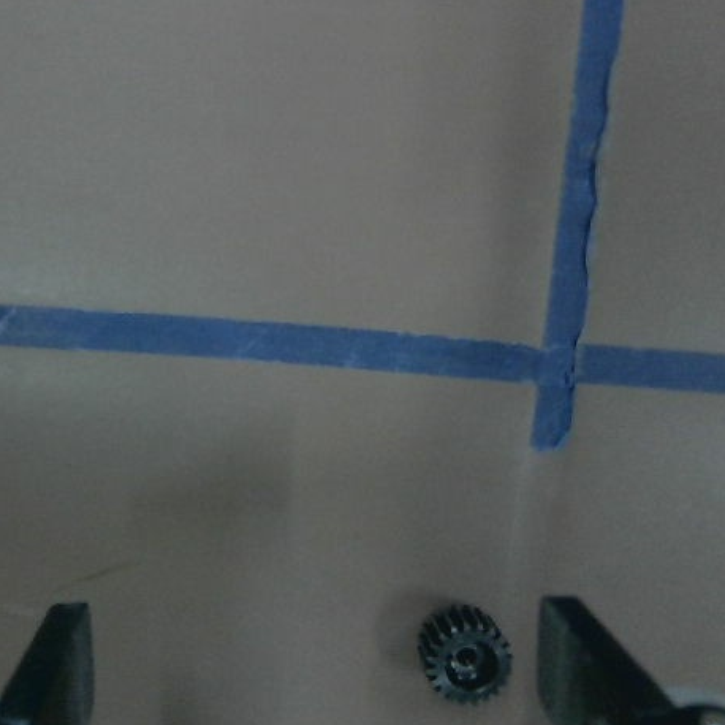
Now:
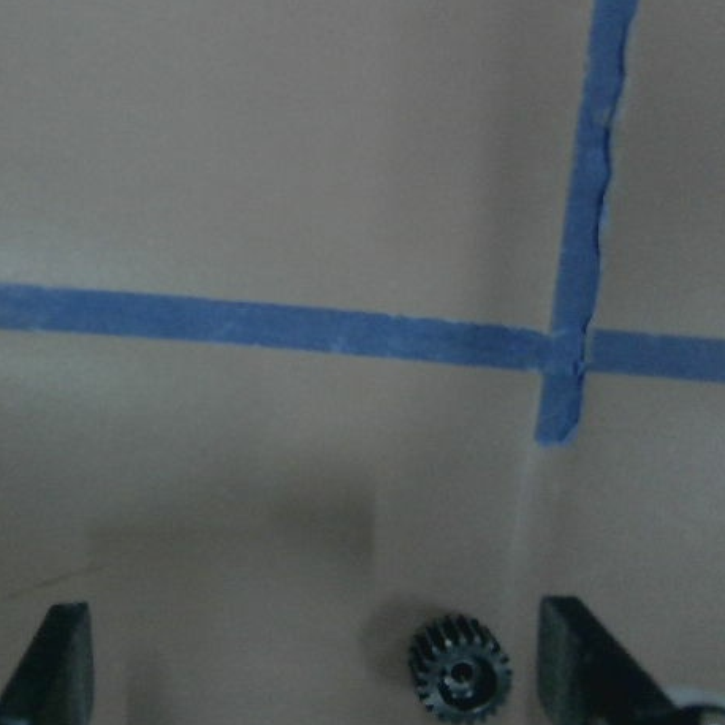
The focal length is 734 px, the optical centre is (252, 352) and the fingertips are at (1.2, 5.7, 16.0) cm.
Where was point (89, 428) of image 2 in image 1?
[126, 437]
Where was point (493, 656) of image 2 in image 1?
[494, 641]
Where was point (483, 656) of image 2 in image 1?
[486, 641]
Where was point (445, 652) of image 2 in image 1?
[451, 638]
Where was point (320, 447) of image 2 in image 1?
[335, 453]
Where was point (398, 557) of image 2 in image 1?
[407, 553]
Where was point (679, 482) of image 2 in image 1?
[663, 484]
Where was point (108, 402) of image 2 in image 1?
[143, 414]
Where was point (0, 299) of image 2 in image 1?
[45, 322]
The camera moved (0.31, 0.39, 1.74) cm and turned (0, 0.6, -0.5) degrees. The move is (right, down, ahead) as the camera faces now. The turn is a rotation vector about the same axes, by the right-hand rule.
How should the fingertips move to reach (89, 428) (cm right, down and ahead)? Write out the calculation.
In image 1: (126, 437)
Lens distortion: small
With the camera's turn undone = (126, 437) rotated by (0, -0.6, 0.5) degrees = (117, 436)
Disparity in x = 117 − 89 = 28 px
Pixels from centre = 117 − 252 = -135 px
Depth = (focal length × move right − pixels from centre × move ahead) ÷ disparity = (734 × 0.31 − (-135) × 1.74) ÷ 28 = (227.54 − (-234.9)) ÷ 28 = 462.44 ÷ 28 = 16.5 cm
Right of the camera = (x − centre x) × depth ÷ focal length = (89 − 252) × 16.5 ÷ 734 = -3.7 cm
Down from the camera = (y − centre y) × depth ÷ focal length = (428 − 352) × 16.5 ÷ 734 = 1.7 cm
From the fingertips = (right, down, depth) − fingertips = (-3.7, 1.7, 16.5) − (1.2, 5.7, 16.0) = (-4.9, -4.0, 0.5) cm
Between the fingers? no
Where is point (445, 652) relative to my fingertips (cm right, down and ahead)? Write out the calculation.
In image 1: (451, 638)
Lens distortion: small
With the camera's turn undone = (451, 638) rotated by (0, -0.6, 0.5) degrees = (440, 639)
Disparity in y = 639 − 652 = -13 px
Pixels from centre = 639 − 352 = 287 px
Depth = (focal length × move down − pixels from centre × move ahead) ÷ disparity = (734 × 0.39 − 287 × 1.74) ÷ (-13) = (286.26 − 499.38) ÷ (-13) = -213.12 ÷ (-13) = 16.4 cm
Right of the camera = (x − centre x) × depth ÷ focal length = (445 − 252) × 16.4 ÷ 734 = 4.3 cm
Down from the camera = (y − centre y) × depth ÷ focal length = (652 − 352) × 16.4 ÷ 734 = 6.7 cm
From the fingertips = (right, down, depth) − fingertips = (4.3, 6.7, 16.4) − (1.2, 5.7, 16.0) = (3.1, 1.0, 0.4) cm
Between the fingers? maybe
